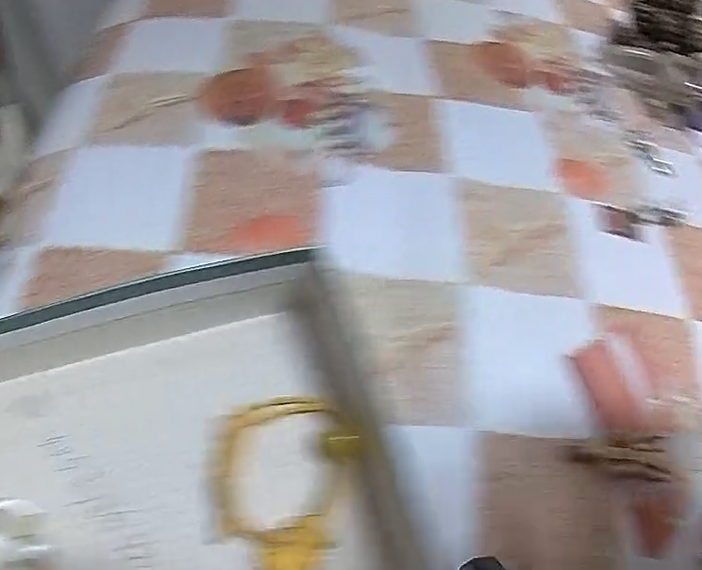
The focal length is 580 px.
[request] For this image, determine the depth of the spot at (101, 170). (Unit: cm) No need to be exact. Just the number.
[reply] 27
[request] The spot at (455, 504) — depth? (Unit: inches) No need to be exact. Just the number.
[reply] 8
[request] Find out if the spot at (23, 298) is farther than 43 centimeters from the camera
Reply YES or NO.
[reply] NO
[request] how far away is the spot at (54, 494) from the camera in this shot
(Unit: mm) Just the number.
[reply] 173
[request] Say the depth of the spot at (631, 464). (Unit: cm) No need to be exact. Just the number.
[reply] 22
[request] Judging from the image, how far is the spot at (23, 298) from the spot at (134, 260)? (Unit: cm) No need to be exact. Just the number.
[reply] 5
